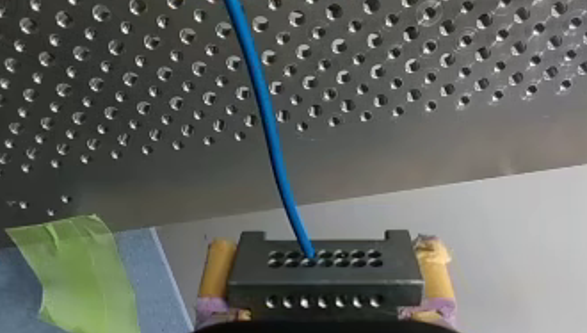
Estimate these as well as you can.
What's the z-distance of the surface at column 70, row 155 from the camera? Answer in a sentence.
It's about 13.6 in away.
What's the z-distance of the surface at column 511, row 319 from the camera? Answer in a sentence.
It's about 19.0 in away.
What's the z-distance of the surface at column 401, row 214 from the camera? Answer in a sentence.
It's about 15.4 in away.
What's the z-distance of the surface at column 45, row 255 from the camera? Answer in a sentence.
It's about 15.8 in away.
